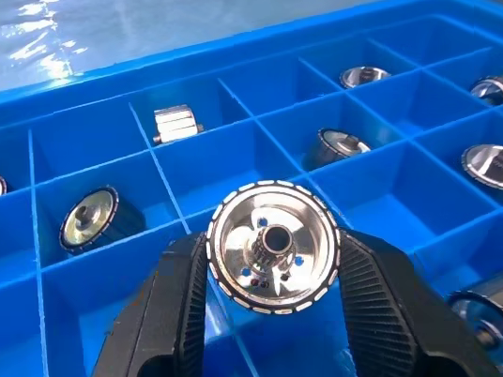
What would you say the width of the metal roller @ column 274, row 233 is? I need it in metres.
~0.03 metres
